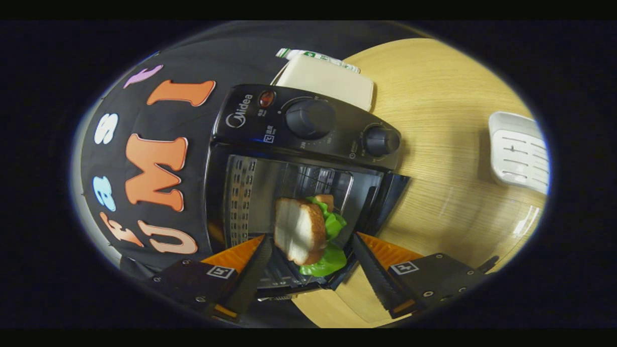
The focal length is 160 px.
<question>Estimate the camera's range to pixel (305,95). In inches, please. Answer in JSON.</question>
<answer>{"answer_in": 4.7}</answer>
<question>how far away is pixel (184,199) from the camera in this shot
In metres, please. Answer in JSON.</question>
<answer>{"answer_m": 0.475}</answer>
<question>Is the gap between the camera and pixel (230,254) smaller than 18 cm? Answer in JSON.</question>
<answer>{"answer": true}</answer>
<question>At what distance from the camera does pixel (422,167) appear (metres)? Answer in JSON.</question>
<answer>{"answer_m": 0.150}</answer>
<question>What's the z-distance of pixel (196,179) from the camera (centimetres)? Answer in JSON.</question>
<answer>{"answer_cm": 48.3}</answer>
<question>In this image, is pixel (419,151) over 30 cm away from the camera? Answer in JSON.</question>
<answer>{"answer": false}</answer>
